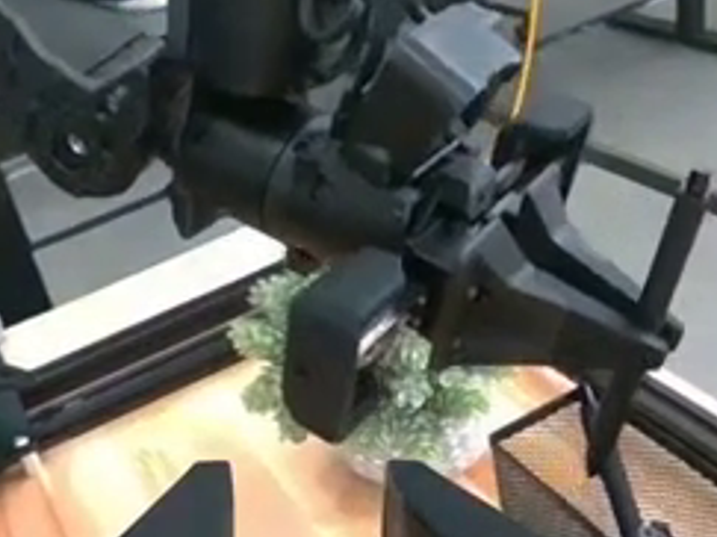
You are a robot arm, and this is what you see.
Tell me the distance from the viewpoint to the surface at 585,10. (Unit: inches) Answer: That's 146.4 in.
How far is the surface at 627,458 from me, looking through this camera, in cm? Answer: Somewhere near 38.8 cm.
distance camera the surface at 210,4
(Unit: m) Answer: Maybe 0.372 m.
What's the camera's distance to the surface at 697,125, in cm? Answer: Somewhere near 276.0 cm.
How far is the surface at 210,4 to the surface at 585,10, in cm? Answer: Estimated: 355.6 cm.
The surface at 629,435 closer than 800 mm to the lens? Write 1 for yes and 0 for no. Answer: 1
